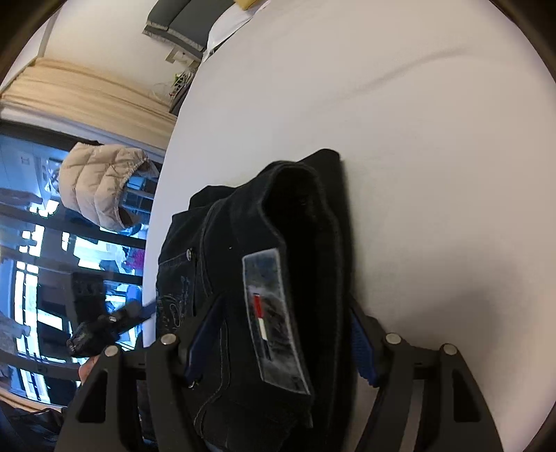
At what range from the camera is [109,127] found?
1.110 m

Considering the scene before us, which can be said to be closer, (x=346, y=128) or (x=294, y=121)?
(x=346, y=128)

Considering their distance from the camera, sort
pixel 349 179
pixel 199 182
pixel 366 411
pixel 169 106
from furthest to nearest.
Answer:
pixel 169 106, pixel 199 182, pixel 349 179, pixel 366 411

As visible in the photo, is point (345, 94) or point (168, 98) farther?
point (168, 98)

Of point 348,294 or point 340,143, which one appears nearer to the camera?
point 348,294

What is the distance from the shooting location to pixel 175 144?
54.4cm

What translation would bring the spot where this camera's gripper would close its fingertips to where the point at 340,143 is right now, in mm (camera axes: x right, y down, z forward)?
(41, -102, 0)

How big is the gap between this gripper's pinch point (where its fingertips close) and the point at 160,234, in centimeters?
37.1

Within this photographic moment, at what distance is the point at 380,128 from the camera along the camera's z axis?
4.30 inches

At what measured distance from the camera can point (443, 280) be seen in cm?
7.1

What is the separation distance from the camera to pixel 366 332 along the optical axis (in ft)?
0.245

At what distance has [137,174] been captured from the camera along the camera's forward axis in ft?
3.588

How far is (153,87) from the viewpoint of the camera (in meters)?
1.395

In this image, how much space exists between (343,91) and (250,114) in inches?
5.54

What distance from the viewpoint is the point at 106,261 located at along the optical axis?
7.012 feet

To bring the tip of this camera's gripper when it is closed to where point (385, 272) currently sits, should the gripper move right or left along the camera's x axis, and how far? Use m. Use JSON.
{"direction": "right", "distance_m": 0.050}

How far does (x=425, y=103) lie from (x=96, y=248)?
128.16 inches

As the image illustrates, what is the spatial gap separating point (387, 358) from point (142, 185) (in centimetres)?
160.3

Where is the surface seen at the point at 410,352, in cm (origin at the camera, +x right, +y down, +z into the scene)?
(4.8, 4.0, 5.9)

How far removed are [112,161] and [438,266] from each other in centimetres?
142.3

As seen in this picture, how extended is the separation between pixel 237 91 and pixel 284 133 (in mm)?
225

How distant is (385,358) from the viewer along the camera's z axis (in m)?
0.062

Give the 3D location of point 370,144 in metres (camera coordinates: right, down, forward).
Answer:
(0.057, -0.059, 0.113)

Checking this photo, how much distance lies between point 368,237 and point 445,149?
2.62 inches

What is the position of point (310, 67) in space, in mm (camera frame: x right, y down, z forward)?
(38, -195, 180)

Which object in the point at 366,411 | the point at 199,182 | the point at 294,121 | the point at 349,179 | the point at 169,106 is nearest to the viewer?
the point at 366,411

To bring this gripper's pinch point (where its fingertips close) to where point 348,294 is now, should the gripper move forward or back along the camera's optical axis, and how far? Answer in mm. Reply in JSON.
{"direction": "back", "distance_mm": 32}
